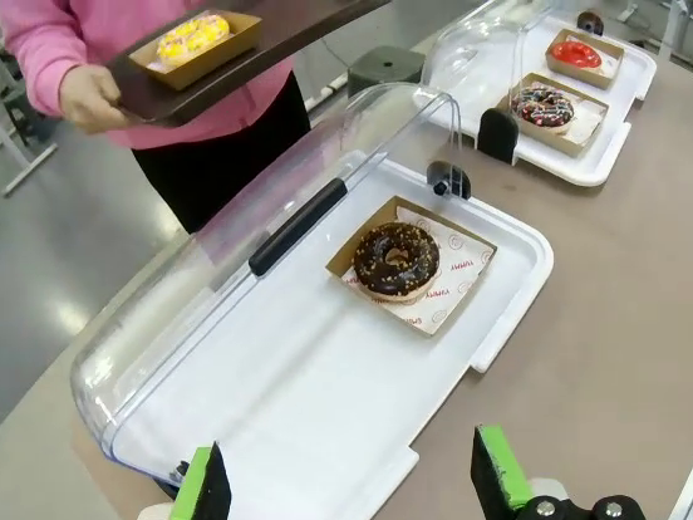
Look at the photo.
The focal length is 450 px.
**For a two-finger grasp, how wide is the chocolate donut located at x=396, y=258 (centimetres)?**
Looks like 9.1cm.

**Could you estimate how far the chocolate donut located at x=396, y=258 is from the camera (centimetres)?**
About 48.8cm from the camera.

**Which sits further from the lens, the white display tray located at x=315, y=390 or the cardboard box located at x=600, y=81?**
The more distant is the cardboard box.

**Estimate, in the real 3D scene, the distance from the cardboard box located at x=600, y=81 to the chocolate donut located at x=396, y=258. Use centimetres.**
About 50.9cm apart.

